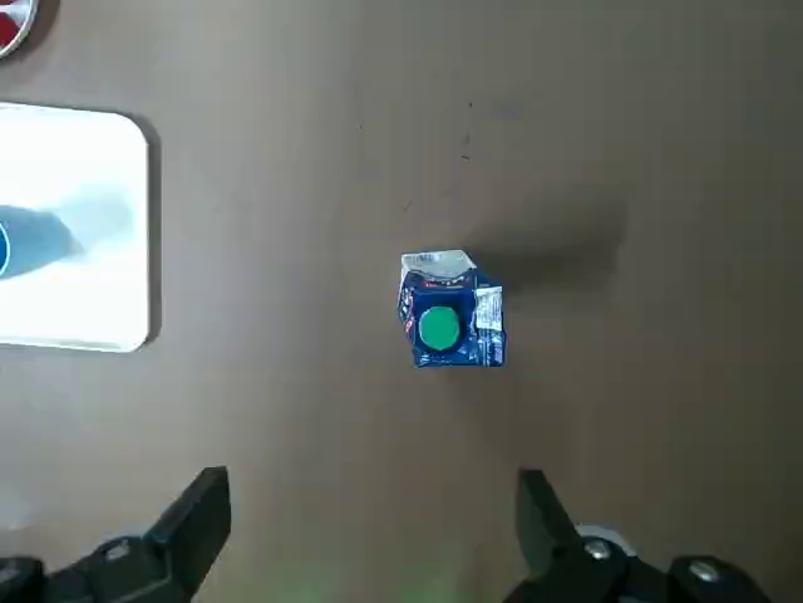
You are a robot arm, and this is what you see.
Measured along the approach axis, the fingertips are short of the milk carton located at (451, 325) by 0.229 m.
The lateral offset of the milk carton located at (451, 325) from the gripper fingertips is 0.045 m to the right.
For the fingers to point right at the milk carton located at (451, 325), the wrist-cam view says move up.
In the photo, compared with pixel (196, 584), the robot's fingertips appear higher.
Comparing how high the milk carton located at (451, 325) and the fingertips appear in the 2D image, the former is higher.
